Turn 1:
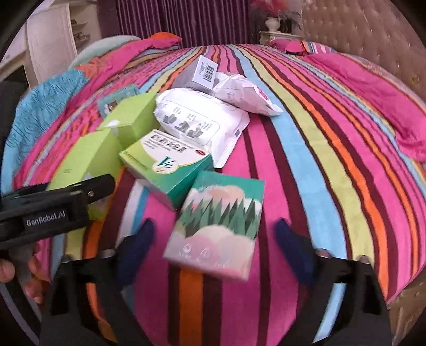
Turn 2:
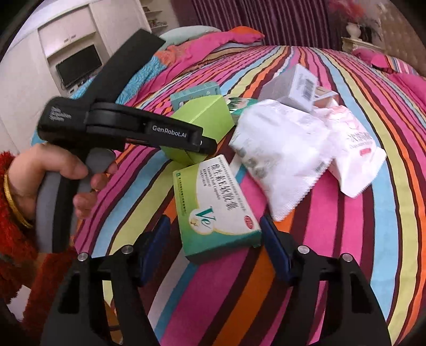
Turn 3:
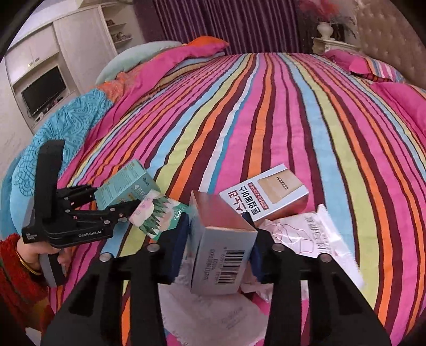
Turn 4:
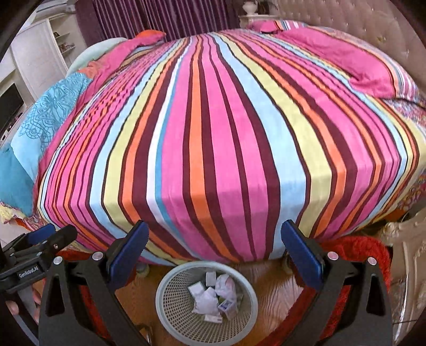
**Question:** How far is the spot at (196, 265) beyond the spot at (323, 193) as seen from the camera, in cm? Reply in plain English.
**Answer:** By about 18.3cm.

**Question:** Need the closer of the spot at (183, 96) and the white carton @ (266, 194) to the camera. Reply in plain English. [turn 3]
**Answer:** The white carton @ (266, 194) is closest.

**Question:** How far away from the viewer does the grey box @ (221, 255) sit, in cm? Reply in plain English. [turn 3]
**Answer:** Estimated at 8.1cm.

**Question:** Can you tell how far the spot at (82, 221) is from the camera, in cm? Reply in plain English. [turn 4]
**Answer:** I'd estimate 21.4cm.

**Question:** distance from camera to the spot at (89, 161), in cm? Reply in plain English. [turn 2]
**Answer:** About 10.4cm from the camera.

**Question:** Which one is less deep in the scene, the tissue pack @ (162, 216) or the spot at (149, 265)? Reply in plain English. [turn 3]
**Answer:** The spot at (149, 265).

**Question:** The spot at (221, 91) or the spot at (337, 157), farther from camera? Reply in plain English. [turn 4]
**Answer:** The spot at (221, 91), I'd say.

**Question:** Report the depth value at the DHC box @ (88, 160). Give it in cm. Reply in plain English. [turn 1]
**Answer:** Looks like 11.3cm.

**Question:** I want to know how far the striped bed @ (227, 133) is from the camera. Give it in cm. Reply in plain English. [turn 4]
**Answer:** About 20.3cm from the camera.

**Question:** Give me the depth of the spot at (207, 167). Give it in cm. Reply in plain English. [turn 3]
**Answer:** 23.2cm from the camera.

